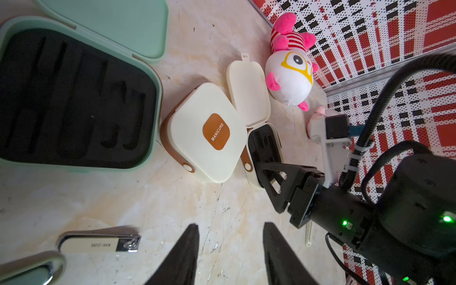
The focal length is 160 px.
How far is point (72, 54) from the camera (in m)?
0.130
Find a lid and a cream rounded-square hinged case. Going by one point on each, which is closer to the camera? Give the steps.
Lid: at (249, 94), depth: about 30.6 cm
Cream rounded-square hinged case: at (203, 132), depth: about 19.1 cm
Depths: 19.1 < 30.6
Closer to the camera: cream rounded-square hinged case
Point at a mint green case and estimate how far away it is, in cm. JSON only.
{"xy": [124, 28], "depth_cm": 16.4}
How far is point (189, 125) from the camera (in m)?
0.180
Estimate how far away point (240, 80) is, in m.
0.294
